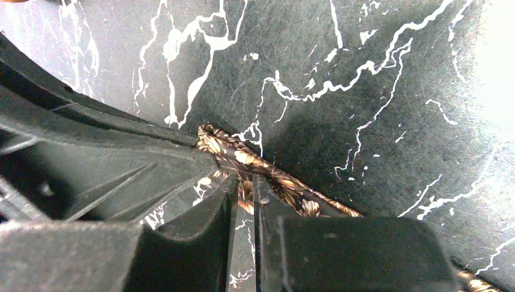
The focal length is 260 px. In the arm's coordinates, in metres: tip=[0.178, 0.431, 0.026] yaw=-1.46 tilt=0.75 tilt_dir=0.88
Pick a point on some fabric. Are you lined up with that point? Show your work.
Fabric: at (240, 161)
Going straight down, the gripper lands at: (253, 173)
Error right in the image ≈ -0.004 m
Error up in the image ≈ 0.009 m
Image right, in the arm's axes = (cos(yaw), sin(yaw)) = (cos(-1.46), sin(-1.46)) = (0.111, -0.994)
Image up, in the arm's axes = (-sin(yaw), cos(yaw)) = (0.994, 0.111)
Move = error right × image right + error up × image up = -0.004 × (0.111, -0.994) + 0.009 × (0.994, 0.111) = (0.009, 0.005) m
Goal = tip + move = (0.178, 0.431) + (0.009, 0.005) = (0.187, 0.436) m
Length of the move = √(0.009² + 0.005²) = 0.010 m
Lined up (within 0.02 m)? 0.010 < 0.02, so yes
